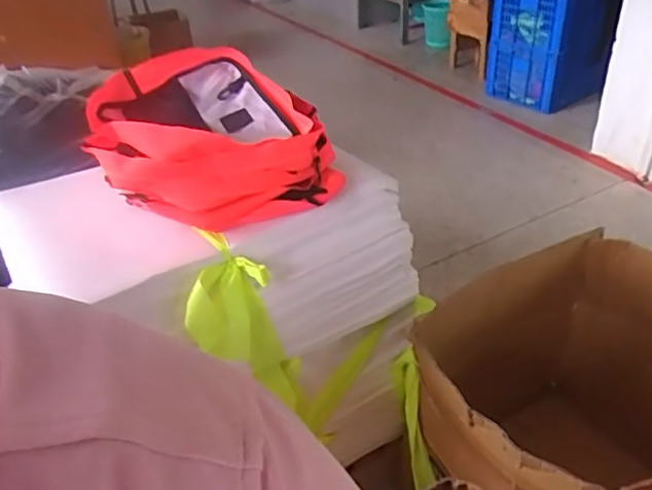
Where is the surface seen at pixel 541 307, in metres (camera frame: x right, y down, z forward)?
(0.542, 0.156, 1.513)

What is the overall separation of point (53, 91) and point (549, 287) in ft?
4.02

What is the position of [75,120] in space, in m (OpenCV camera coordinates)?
(-0.531, -0.263, 1.276)

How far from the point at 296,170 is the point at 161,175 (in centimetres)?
20.7

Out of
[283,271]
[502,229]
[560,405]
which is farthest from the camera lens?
[502,229]

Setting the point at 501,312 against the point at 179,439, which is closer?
the point at 179,439

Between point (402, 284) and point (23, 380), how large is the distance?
1.01 meters

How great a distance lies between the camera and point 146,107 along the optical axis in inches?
44.39

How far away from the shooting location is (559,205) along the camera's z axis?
2.72 metres

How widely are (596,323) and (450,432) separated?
669 millimetres

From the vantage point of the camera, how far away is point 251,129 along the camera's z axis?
1.09 metres

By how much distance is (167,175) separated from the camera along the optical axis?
2.897 ft

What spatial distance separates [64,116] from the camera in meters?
1.27

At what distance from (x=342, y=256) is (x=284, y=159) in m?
0.21

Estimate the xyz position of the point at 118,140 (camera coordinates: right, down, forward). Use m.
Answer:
(-0.336, -0.169, 0.974)

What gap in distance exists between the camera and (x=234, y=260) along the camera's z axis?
93.2 centimetres

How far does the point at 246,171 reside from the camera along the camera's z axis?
0.93m

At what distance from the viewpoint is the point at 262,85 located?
107.9cm

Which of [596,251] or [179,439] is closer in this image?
[179,439]

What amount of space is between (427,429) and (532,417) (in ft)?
2.44

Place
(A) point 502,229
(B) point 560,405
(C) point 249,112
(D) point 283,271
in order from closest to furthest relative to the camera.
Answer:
(D) point 283,271 → (C) point 249,112 → (B) point 560,405 → (A) point 502,229

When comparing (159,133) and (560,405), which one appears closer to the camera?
(159,133)

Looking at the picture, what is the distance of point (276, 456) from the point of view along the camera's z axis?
6.86 inches
